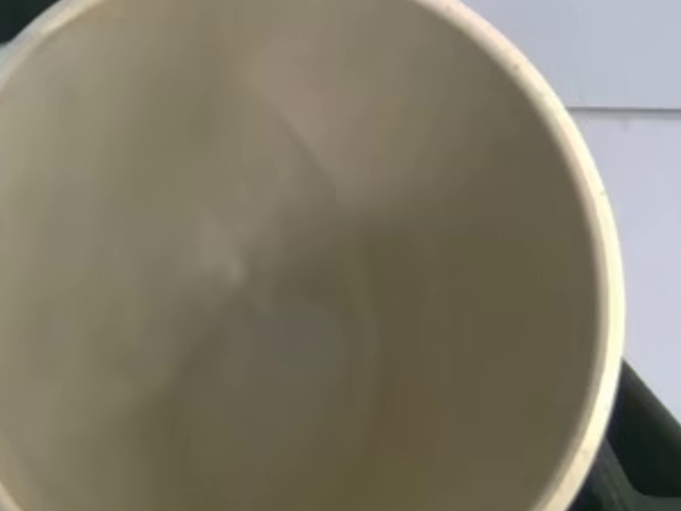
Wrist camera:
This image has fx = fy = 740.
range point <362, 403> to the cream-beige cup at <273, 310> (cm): 2
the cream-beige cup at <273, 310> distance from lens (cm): 12
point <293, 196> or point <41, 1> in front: point <293, 196>
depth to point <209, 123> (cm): 11
